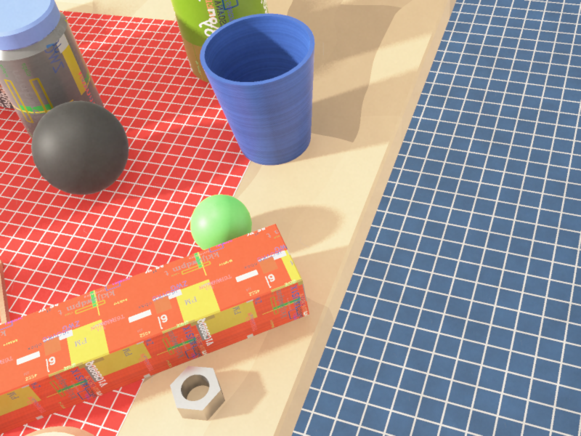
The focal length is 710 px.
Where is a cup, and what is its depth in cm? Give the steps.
Position in the image: (269, 104)
Opposite edges: (242, 17), (304, 150)
Size in pixels = √((304 − 242)² + (150 − 17)²) = 147 px
Physical size ≈ 10.3 cm
Depth = focal length × physical size ÷ size in pixels = 710 × 10.3 ÷ 147 = 49.7 cm
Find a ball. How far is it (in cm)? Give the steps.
Position in the image: (219, 221)
Opposite edges: (191, 228), (246, 208)
Size in pixels = √((246 − 191)² + (228 − 208)²) = 59 px
Physical size ≈ 3.7 cm
Depth = focal length × physical size ÷ size in pixels = 710 × 3.7 ÷ 59 = 44.5 cm
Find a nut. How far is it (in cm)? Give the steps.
Position in the image: (189, 383)
Opposite edges: (187, 366), (206, 420)
Size in pixels = √((206 − 187)² + (420 − 366)²) = 57 px
Physical size ≈ 3.2 cm
Depth = focal length × physical size ÷ size in pixels = 710 × 3.2 ÷ 57 = 39.9 cm
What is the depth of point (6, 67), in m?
0.502
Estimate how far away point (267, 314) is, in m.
0.418
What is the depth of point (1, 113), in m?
0.602
